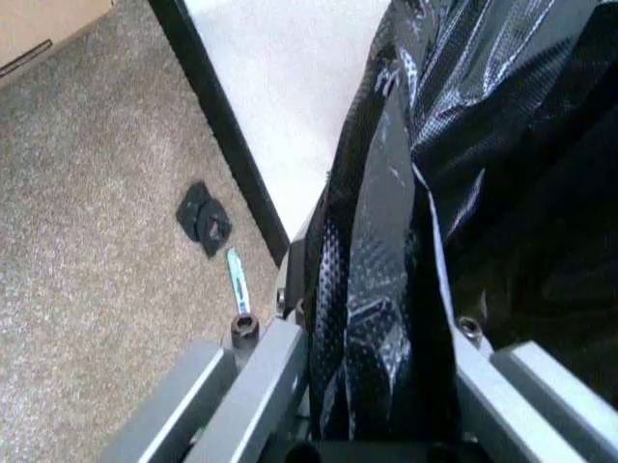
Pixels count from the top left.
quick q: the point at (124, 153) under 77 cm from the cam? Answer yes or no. yes
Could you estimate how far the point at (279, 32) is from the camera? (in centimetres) 34.4 cm
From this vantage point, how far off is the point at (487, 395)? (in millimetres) 66 mm
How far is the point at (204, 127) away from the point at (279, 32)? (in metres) 0.166 m
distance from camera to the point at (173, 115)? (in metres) 0.409 m
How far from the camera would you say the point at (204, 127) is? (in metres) 0.450 m
